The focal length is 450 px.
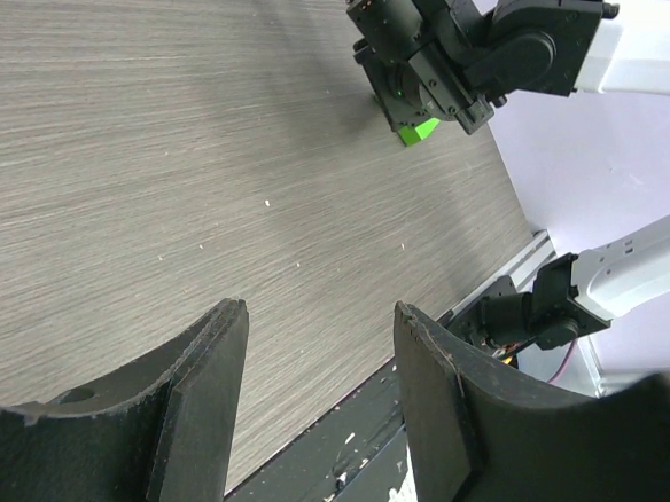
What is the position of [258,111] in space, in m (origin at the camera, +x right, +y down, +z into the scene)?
(-0.072, -0.131, 0.423)

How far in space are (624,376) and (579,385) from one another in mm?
107

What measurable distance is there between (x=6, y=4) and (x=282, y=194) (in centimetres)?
23.9

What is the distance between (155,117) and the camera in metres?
0.350

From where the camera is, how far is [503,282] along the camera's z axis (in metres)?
0.644

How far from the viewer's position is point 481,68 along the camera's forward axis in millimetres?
309

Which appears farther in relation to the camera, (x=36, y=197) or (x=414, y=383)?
(x=36, y=197)

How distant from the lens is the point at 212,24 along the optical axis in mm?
411

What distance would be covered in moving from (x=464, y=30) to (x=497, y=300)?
13.91 inches

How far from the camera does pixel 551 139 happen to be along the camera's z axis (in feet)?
2.478

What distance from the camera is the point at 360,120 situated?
52.4cm

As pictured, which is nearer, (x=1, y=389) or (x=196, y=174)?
(x=1, y=389)

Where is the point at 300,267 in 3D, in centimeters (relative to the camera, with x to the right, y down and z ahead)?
(-3.2, 1.5, 41.2)

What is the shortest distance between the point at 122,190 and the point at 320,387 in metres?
0.228

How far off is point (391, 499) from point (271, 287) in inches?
8.97

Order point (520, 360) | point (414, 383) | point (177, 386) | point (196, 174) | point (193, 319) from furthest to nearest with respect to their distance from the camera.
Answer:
point (520, 360), point (196, 174), point (193, 319), point (414, 383), point (177, 386)

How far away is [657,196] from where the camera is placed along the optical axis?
2.276 feet

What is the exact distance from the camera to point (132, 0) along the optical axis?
0.361 meters

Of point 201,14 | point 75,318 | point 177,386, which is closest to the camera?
point 177,386

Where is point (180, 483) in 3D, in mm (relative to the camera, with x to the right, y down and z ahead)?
(-28, 42, 81)

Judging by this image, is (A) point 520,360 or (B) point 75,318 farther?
(A) point 520,360

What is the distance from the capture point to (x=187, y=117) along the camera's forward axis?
37.0cm

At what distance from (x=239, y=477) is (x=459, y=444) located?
0.298 m
